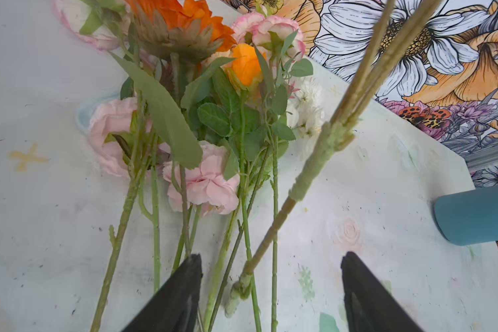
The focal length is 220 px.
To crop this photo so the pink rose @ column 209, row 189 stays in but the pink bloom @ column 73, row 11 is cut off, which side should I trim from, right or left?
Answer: Left.
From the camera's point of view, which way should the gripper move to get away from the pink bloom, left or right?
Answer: Right.
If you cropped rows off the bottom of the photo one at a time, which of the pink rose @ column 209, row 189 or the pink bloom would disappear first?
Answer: The pink rose.
